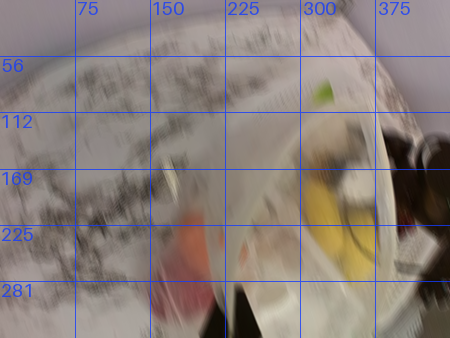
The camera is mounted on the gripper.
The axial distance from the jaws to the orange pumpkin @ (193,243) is 114 millimetres.
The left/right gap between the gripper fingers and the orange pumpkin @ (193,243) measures 37 millimetres left.
